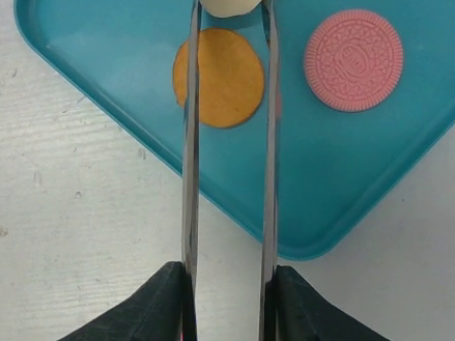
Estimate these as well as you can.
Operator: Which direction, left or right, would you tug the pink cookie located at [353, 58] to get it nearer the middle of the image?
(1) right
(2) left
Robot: (2)
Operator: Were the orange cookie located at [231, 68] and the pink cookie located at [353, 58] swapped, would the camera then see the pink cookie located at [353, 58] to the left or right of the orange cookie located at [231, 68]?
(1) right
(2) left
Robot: (2)
